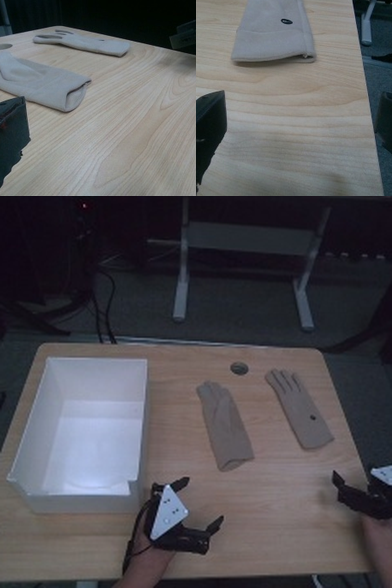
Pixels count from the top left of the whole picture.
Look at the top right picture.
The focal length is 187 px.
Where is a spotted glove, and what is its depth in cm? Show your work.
Position in the image: (275, 29)
Opposite edges: (239, 26), (309, 26)
Apparent size = 309 - 239 = 70 px
Physical size ≈ 8.5 cm
Depth = focal length * physical size / apparent size = 187 * 8.5 / 70 = 22.7 cm
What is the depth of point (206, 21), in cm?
24.9
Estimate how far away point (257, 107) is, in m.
0.152
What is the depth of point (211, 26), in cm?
24.0
